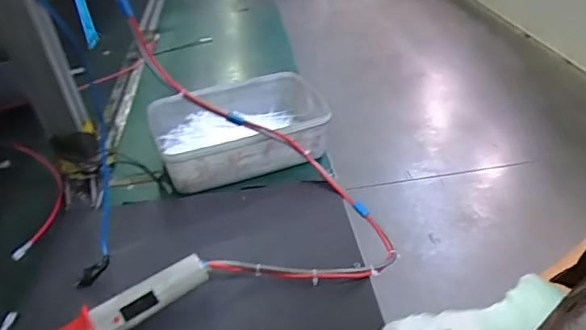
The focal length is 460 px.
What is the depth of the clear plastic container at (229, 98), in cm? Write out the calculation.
Endpoints: (158, 151), (329, 107)
Real size ≈ 23.7 cm
Size in the image = √((329 - 158)² + (151 - 107)²) = 177 px
Distance = focal length · real size / size in the image = 460 · 23.7 / 177 = 61.6 cm
